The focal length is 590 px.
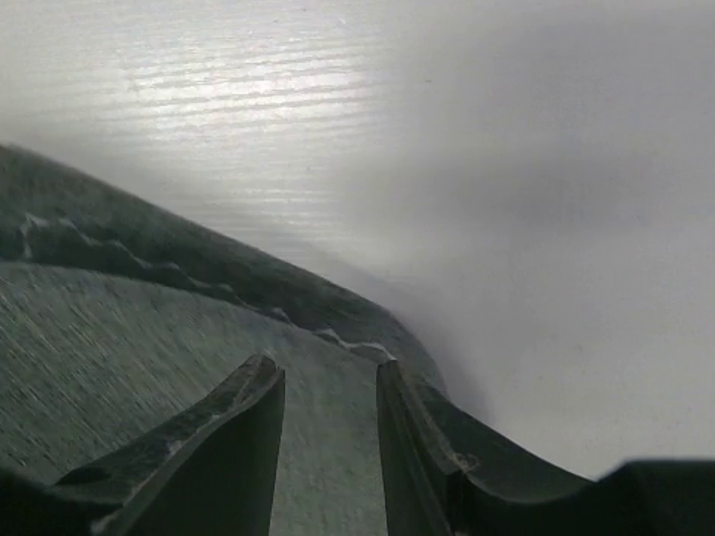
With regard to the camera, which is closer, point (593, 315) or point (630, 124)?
point (630, 124)

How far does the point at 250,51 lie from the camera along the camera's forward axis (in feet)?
0.69

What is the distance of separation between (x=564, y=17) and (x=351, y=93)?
76 millimetres

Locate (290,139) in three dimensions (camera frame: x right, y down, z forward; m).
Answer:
(-0.025, -0.047, 0.217)

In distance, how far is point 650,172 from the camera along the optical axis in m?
0.21

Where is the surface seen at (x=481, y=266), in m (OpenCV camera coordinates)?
(0.047, 0.000, 0.227)

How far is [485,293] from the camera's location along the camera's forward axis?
0.754ft

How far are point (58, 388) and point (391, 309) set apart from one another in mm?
139

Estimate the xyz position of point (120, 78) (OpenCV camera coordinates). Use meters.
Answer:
(-0.087, -0.069, 0.214)

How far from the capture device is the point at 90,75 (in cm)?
21.4

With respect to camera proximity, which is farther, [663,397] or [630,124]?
[663,397]

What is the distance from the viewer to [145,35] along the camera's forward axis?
0.686 ft

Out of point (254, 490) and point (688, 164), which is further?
point (688, 164)

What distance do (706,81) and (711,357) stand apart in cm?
10.5

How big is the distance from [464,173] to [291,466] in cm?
13.4

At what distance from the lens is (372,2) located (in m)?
0.20

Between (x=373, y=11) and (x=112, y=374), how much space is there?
0.17m

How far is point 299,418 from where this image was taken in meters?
0.23

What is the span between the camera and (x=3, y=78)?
0.22 meters

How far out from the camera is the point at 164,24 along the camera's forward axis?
0.682 ft

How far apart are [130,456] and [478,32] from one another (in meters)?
0.18

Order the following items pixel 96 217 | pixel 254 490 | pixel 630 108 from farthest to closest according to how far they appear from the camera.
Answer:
pixel 96 217 > pixel 630 108 > pixel 254 490

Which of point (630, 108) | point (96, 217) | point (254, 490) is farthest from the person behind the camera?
point (96, 217)
